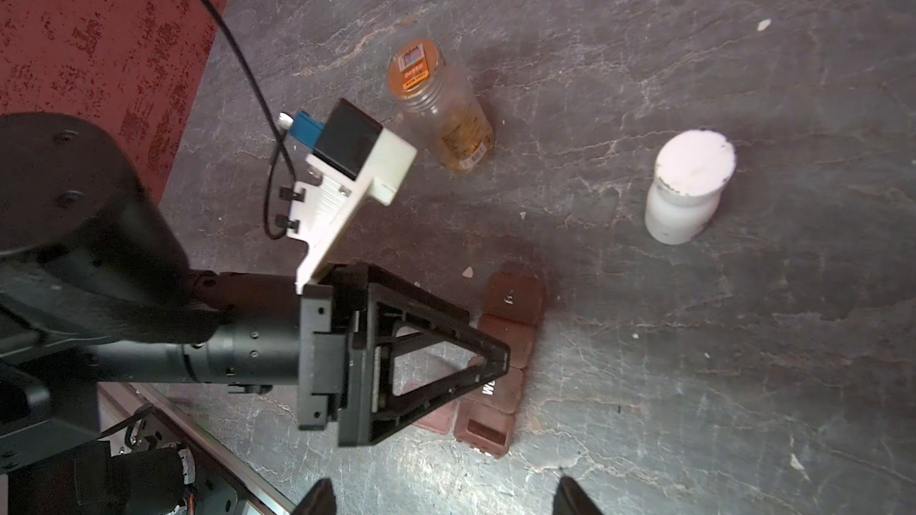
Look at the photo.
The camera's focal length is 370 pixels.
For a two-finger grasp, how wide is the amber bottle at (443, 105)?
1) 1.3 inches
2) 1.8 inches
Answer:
2
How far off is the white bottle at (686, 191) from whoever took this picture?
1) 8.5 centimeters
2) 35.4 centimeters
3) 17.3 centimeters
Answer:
3
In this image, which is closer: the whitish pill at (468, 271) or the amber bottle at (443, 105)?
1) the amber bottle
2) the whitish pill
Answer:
1
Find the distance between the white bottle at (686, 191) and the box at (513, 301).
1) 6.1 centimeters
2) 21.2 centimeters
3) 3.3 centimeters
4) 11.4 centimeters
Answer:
4
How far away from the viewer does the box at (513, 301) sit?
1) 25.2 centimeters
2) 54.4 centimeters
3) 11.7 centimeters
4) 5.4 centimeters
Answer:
1
